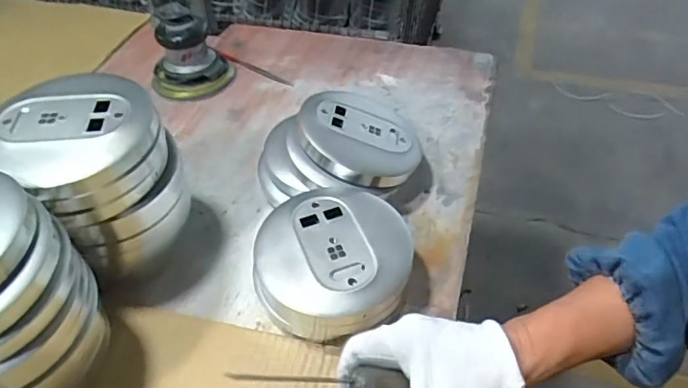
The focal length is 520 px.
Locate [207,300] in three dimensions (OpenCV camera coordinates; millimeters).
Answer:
(-128, 99, 485)

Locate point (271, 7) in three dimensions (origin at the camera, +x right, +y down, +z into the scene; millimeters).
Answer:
(-176, -452, 1257)

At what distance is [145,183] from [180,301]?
0.117 meters

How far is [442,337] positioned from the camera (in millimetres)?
330

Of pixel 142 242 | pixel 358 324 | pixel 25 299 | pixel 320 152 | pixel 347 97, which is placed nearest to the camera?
pixel 25 299

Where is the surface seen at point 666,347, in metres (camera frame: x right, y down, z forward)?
(0.195, 0.093, 0.313)

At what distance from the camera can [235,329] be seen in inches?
18.20

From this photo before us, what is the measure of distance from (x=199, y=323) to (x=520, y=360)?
0.280 m

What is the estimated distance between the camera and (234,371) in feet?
1.415

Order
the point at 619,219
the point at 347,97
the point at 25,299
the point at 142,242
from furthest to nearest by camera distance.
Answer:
the point at 619,219
the point at 347,97
the point at 142,242
the point at 25,299

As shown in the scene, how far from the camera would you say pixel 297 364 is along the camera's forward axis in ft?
1.427

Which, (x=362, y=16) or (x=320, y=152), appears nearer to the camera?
(x=320, y=152)

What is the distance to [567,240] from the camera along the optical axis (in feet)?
4.609

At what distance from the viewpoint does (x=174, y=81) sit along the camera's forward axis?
2.323 ft

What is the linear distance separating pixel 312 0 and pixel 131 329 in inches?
39.28

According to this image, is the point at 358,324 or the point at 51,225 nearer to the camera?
the point at 51,225

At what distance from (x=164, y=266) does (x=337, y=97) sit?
9.85 inches

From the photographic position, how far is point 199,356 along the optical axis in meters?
0.441

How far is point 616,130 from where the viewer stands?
5.610 feet

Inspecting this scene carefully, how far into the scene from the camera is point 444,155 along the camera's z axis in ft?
1.999

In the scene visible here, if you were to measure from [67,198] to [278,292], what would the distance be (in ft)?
0.581

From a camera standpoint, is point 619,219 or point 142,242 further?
point 619,219

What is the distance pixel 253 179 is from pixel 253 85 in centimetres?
20.5
